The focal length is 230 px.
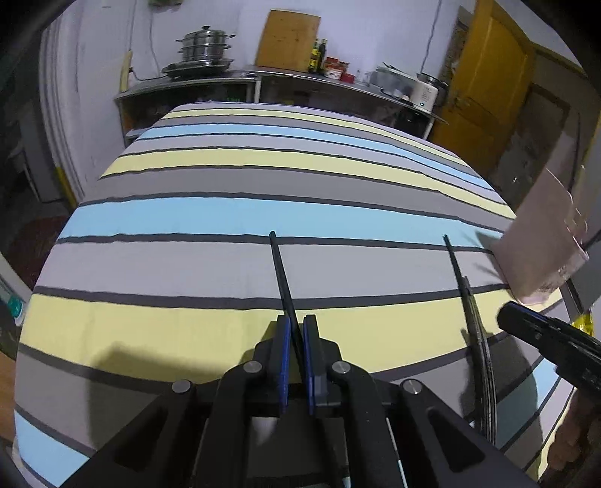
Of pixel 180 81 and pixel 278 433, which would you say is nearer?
pixel 278 433

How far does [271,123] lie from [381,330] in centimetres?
34.7

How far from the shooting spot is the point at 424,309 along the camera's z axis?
15.1cm

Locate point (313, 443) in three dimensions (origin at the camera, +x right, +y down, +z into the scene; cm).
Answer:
(0.8, 9.1, 9.0)

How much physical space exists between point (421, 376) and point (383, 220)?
0.142m

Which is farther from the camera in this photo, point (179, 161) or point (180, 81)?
point (180, 81)

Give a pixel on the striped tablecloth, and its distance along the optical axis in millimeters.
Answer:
(225, 218), 173 millimeters

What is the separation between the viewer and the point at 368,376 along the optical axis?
0.243 ft

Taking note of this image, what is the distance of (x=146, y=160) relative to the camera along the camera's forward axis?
0.213 m

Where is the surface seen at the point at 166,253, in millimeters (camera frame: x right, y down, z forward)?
(-92, -6, 143)

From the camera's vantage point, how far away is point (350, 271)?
0.531ft

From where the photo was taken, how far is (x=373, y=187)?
0.242 meters

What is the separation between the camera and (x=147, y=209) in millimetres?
165

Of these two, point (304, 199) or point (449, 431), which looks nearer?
point (449, 431)

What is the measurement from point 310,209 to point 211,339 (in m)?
0.133

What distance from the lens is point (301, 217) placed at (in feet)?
0.618

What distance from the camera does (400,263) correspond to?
0.176 m

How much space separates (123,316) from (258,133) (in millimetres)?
289
